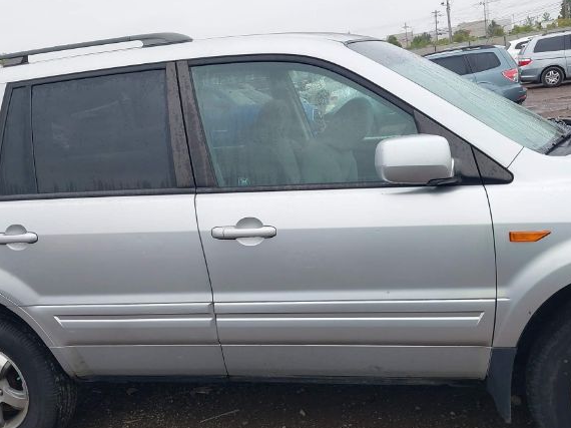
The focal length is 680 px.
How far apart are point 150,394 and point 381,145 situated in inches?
87.5

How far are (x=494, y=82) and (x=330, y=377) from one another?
45.1 feet

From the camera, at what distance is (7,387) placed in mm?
3270

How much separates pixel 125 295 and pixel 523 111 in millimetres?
2093

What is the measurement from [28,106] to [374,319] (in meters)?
1.86

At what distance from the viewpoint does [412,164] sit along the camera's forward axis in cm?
247

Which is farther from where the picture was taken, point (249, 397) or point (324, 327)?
point (249, 397)

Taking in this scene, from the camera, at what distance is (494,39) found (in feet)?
200

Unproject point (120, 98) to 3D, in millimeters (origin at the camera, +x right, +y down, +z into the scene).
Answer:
(-733, -510, 3048)

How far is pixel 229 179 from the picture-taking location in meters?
2.85

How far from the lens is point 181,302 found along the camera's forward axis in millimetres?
2885

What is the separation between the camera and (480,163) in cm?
258

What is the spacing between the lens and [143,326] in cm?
296

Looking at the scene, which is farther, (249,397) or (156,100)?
(249,397)

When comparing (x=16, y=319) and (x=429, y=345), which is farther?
(x=16, y=319)

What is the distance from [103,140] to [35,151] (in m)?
0.35

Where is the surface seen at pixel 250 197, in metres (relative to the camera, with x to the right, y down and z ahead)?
(-0.14, -0.06, 2.77)

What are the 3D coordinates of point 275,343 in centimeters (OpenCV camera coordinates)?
(-4, 55, 286)

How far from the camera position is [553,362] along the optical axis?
8.42 ft

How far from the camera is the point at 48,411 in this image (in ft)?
10.5

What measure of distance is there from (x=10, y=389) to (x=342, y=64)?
220 cm
